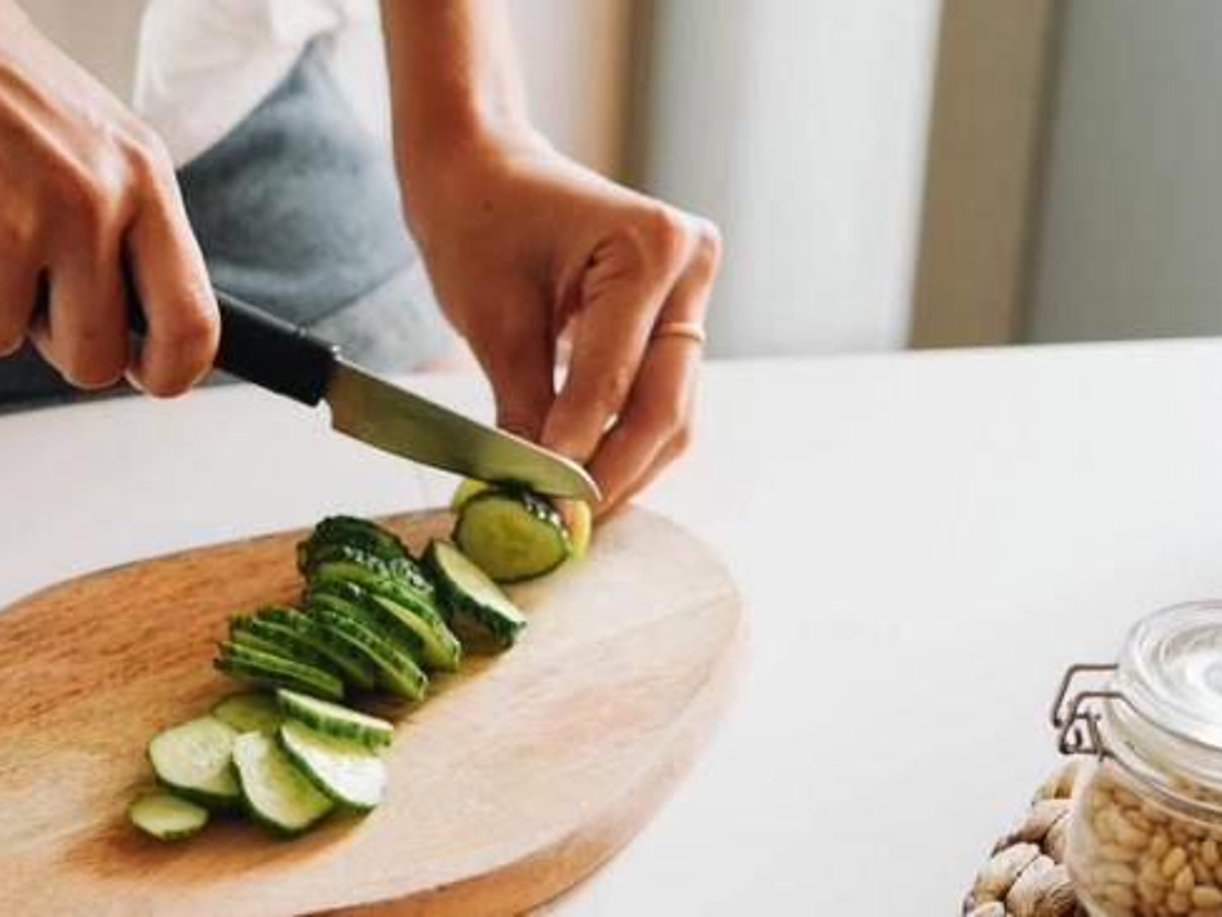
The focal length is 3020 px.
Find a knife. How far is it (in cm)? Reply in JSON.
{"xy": [384, 407], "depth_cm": 109.8}
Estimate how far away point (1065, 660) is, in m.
1.094
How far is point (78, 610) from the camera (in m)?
1.105
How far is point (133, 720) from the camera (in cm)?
103.7
